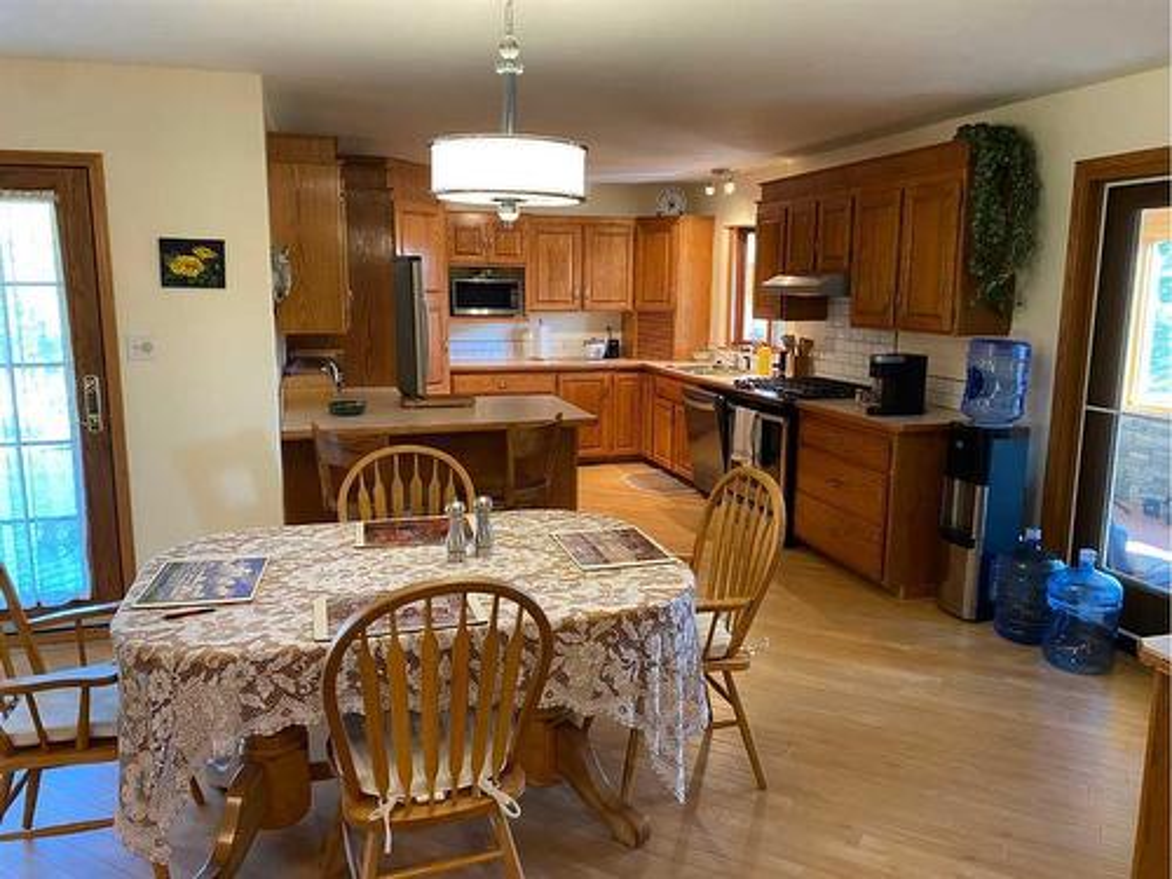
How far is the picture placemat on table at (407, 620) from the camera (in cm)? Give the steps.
Opposite edges: (312, 619), (489, 606)
Actual size: about 40.7 cm
Size in the image = sqrt((489 - 312)^2 + (619 - 606)^2) = 177 px
Focal length: about 880 px
Depth = focal length * actual size / size in the image = 880 * 40.7 / 177 = 202.4 cm
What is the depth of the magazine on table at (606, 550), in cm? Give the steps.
Opposite edges: (552, 536), (676, 560)
Actual size: about 35.9 cm
Size in the image = sqrt((676 - 552)^2 + (560 - 536)^2) = 126 px
Depth = focal length * actual size / size in the image = 880 * 35.9 / 126 = 250.7 cm
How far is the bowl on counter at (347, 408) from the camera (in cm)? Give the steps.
Opposite edges: (328, 406), (366, 406)
Actual size: about 18.3 cm
Size in the image = 366 - 328 = 38 px
Depth = focal length * actual size / size in the image = 880 * 18.3 / 38 = 423.8 cm
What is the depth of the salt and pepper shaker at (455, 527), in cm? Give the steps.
Opposite edges: (458, 499), (456, 562)
Actual size: about 17.2 cm
Size in the image = sqrt((458 - 456)^2 + (562 - 499)^2) = 63 px
Depth = focal length * actual size / size in the image = 880 * 17.2 / 63 = 240.3 cm
